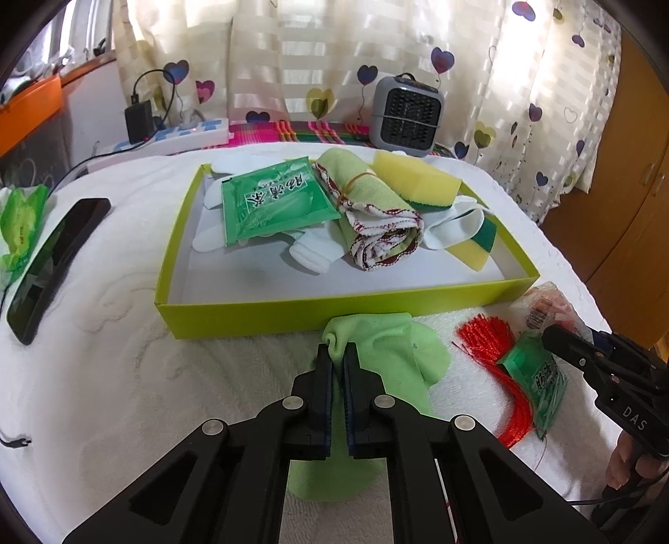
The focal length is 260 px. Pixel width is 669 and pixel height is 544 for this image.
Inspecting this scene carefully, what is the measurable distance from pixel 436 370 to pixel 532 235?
0.308 m

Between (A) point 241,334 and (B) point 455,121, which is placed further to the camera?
(B) point 455,121

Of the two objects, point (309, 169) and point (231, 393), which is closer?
point (231, 393)

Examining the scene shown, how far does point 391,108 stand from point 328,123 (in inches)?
6.32

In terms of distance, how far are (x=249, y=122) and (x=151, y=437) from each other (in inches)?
19.52

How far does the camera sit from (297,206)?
15.8 cm

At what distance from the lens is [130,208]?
0.186 metres

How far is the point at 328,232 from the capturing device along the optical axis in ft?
0.557

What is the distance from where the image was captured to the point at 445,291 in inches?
5.55

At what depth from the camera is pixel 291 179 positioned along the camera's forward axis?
0.170m

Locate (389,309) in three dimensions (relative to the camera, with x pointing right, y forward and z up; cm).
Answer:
(3.1, 14.3, -1.4)

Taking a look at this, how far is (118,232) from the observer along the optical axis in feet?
0.542

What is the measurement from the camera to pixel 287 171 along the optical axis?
176mm

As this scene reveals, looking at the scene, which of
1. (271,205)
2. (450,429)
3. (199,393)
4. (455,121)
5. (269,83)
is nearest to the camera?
(450,429)

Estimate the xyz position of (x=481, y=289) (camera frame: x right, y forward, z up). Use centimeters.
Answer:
(9.9, 15.3, -0.3)

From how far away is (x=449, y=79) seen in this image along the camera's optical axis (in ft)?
1.266
